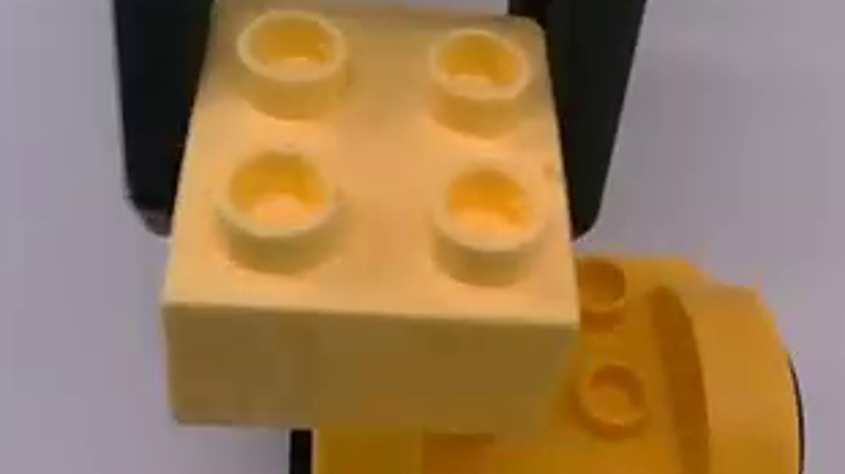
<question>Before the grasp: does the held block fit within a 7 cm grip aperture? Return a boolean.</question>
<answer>true</answer>
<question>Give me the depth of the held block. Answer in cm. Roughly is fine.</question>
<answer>9 cm</answer>
